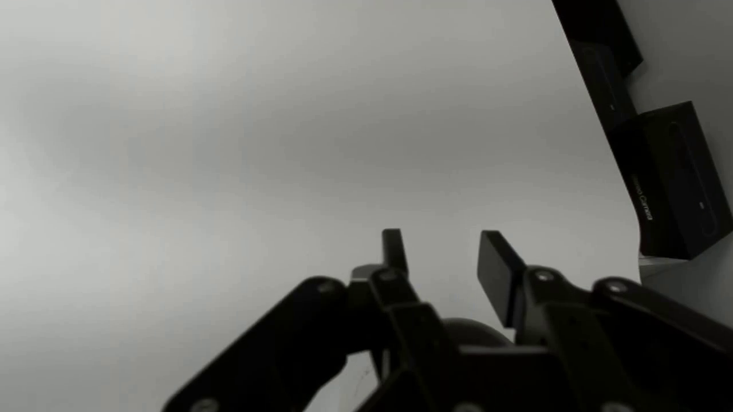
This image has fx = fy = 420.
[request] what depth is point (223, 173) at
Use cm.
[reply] 34.5
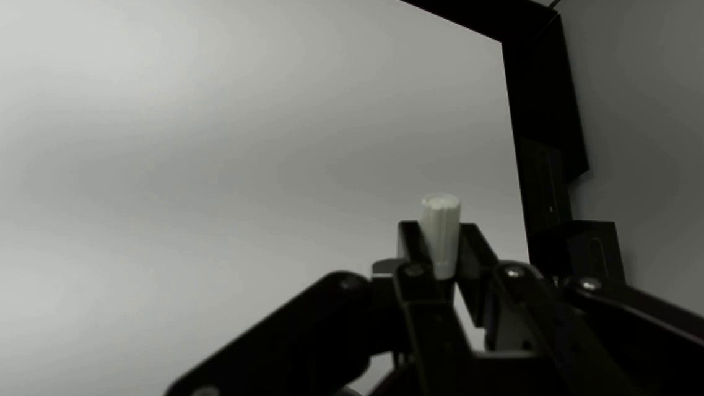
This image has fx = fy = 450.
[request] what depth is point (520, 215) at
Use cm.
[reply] 60.4
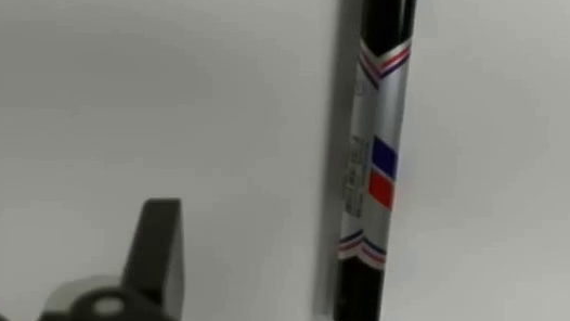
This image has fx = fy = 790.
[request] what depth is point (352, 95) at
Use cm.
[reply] 24.7
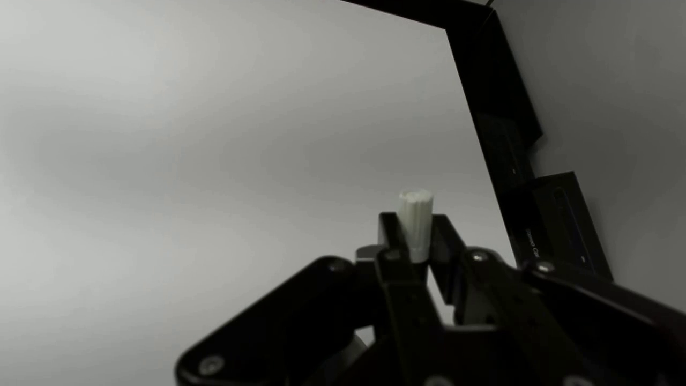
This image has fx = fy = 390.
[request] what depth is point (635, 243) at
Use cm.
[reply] 64.7
